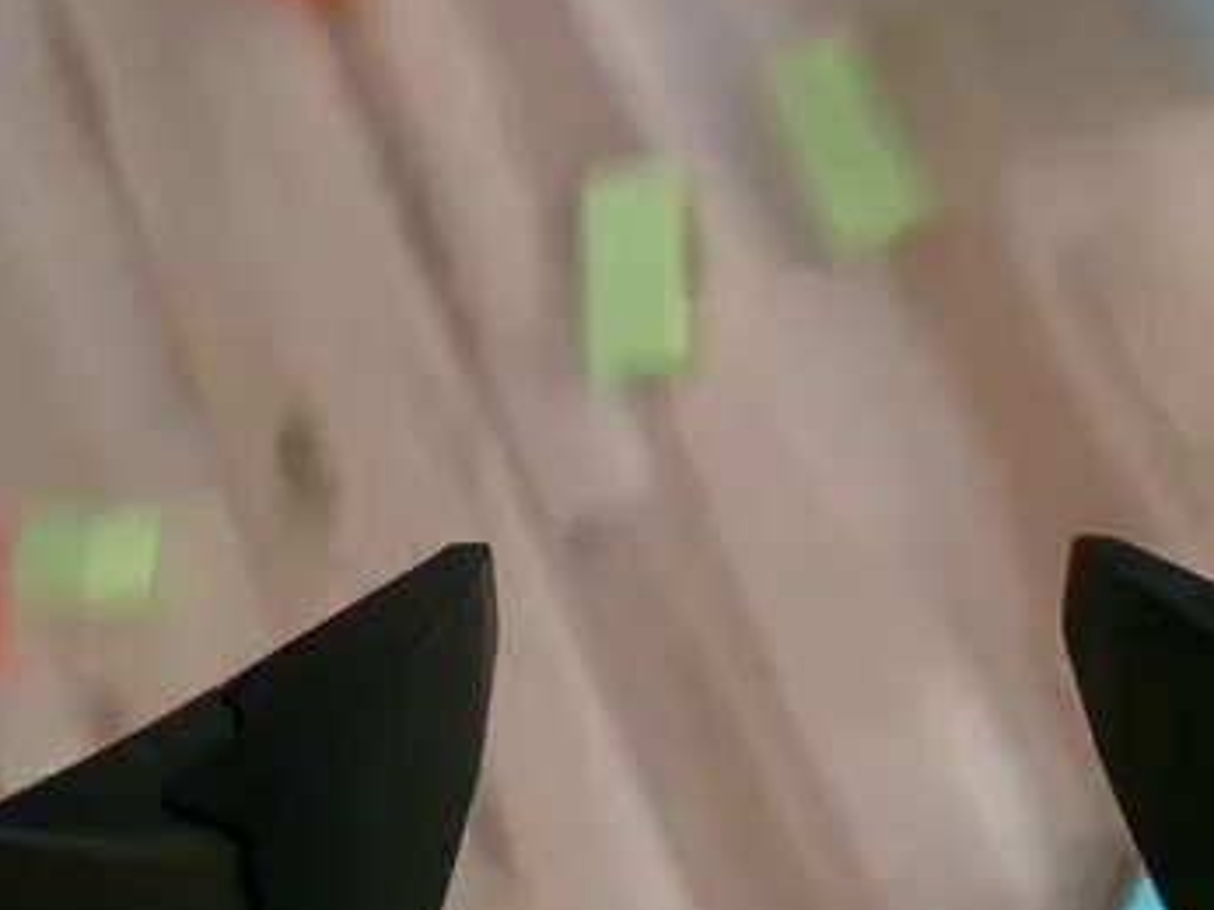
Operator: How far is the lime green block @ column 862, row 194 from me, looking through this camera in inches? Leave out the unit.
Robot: 13
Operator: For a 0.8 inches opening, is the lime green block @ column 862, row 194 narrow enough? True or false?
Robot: false
